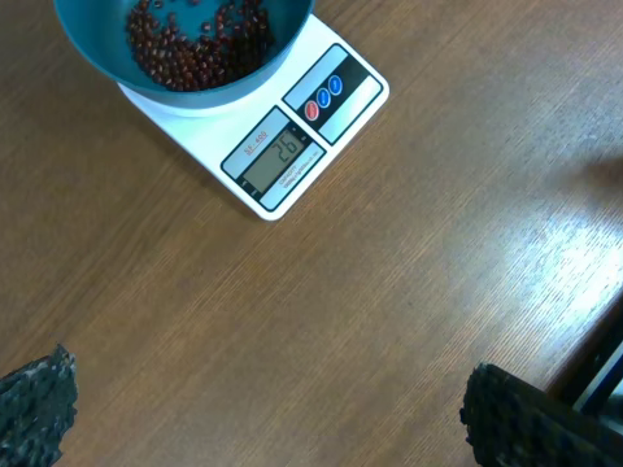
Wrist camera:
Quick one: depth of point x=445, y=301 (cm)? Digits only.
35.0
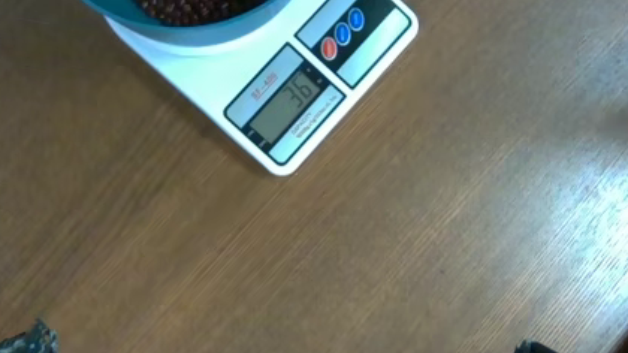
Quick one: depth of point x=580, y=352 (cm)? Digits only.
34.0
